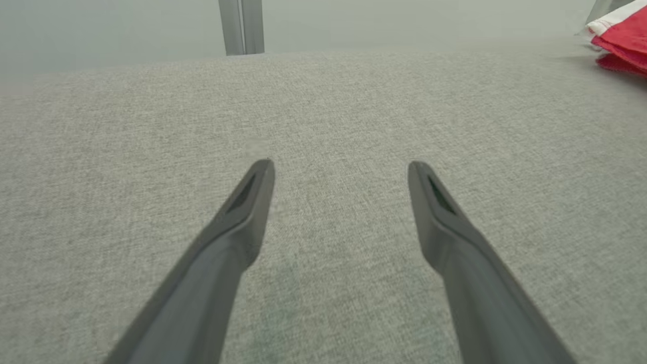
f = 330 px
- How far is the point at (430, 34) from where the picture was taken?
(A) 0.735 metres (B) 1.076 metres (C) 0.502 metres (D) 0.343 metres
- (A)
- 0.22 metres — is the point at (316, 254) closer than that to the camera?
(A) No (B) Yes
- (B)
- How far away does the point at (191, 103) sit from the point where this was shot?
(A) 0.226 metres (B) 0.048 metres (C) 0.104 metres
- (A)
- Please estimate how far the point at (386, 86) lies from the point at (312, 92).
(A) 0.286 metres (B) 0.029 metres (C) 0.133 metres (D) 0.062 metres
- (D)
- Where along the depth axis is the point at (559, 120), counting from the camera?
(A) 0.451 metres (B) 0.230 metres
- (B)
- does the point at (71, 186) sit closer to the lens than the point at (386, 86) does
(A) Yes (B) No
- (A)
